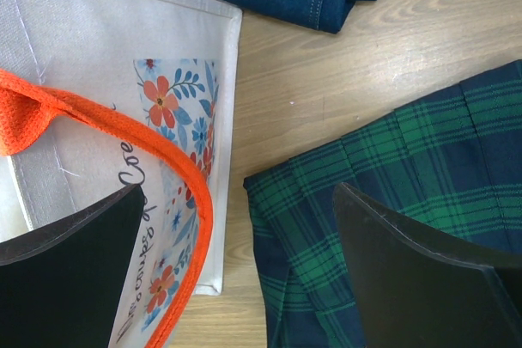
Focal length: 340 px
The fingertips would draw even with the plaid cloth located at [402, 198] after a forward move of 8 cm.
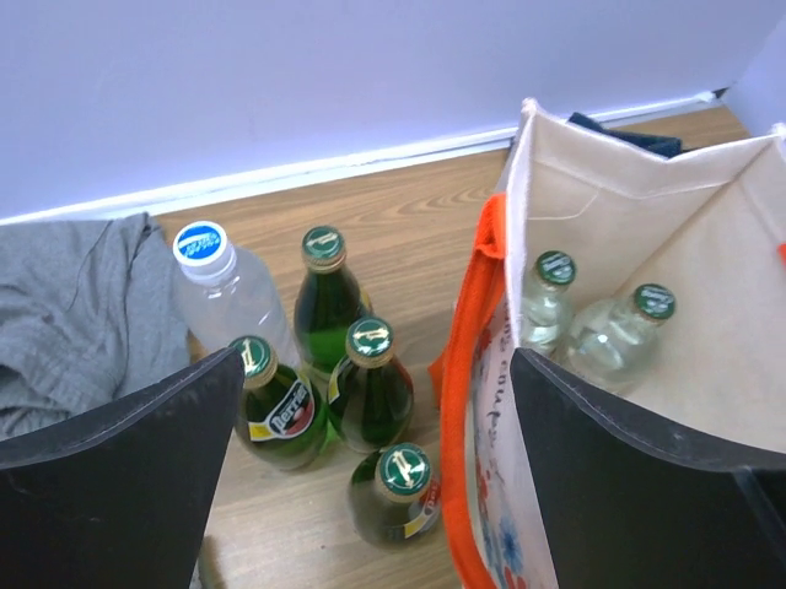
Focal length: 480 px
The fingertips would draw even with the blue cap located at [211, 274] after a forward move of 11 cm.
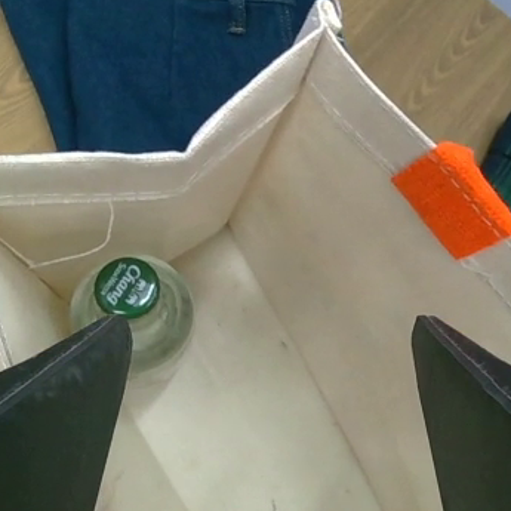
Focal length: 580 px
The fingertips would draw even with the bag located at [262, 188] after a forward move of 14 cm.
